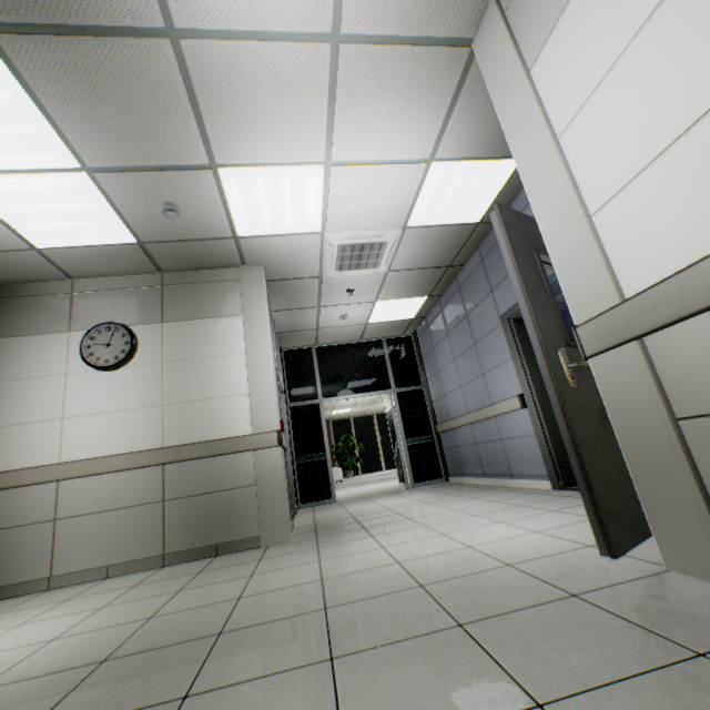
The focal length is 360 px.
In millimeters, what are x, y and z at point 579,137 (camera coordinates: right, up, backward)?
(1113, 1080, -1759)

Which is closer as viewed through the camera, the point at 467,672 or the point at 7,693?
the point at 467,672

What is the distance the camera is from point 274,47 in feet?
7.57

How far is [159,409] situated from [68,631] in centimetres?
218

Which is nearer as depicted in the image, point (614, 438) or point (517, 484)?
point (614, 438)

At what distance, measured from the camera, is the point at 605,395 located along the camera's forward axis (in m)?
1.75

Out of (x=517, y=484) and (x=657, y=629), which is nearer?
(x=657, y=629)

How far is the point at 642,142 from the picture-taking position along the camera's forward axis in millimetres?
1464

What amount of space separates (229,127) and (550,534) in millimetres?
3770

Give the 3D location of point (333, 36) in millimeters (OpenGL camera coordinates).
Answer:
(-141, 2078, -2312)

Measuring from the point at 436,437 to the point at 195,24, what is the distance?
7.08m

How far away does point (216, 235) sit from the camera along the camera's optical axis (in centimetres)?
395

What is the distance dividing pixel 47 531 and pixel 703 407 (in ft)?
16.6

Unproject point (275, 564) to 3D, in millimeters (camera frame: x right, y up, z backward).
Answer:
(-632, -1666, -2828)

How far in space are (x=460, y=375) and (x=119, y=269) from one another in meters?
5.18

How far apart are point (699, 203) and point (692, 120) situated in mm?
298

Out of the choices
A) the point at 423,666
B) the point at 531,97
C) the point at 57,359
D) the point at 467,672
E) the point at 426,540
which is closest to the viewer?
the point at 467,672

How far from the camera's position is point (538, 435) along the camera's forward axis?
4.22 metres

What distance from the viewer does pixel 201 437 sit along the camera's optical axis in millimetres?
3898

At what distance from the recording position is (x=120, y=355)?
4.00 meters

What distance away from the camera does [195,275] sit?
14.7 feet

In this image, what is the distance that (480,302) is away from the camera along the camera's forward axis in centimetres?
520

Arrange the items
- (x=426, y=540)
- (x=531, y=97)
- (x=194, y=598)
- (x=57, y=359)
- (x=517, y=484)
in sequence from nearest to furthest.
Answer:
(x=531, y=97) → (x=194, y=598) → (x=426, y=540) → (x=57, y=359) → (x=517, y=484)
